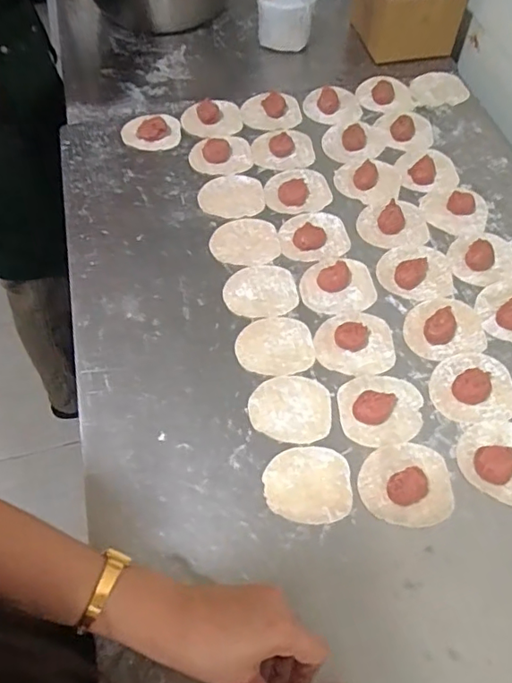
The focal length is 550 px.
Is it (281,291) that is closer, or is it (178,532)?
(178,532)

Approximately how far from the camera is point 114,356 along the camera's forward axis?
575 mm

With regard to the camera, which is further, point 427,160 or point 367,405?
point 427,160

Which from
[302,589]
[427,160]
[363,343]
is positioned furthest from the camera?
[427,160]

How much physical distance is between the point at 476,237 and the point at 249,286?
10.98 inches

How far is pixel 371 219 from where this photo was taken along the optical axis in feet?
2.163

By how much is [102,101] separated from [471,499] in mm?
704

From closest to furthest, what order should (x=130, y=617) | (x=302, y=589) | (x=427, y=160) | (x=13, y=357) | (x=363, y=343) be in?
(x=130, y=617) < (x=302, y=589) < (x=363, y=343) < (x=427, y=160) < (x=13, y=357)

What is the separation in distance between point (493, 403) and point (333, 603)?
243 millimetres

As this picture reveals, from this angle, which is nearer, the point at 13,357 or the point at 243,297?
the point at 243,297

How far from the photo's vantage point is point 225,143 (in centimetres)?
70.7

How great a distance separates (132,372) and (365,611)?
0.307m

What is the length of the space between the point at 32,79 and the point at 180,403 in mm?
501

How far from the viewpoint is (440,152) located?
0.714 metres

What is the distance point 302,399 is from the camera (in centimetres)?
54.6

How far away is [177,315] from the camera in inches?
23.61

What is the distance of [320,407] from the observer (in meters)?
0.541

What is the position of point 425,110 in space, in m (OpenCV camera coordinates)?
(0.243, -0.330, 0.759)

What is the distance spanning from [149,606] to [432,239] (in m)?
0.488

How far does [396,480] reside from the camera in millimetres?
487

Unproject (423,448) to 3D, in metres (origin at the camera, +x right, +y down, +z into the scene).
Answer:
(0.159, 0.101, 0.516)

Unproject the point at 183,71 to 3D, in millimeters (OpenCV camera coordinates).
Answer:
(-108, -407, 813)

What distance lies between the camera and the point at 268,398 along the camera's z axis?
0.547 metres
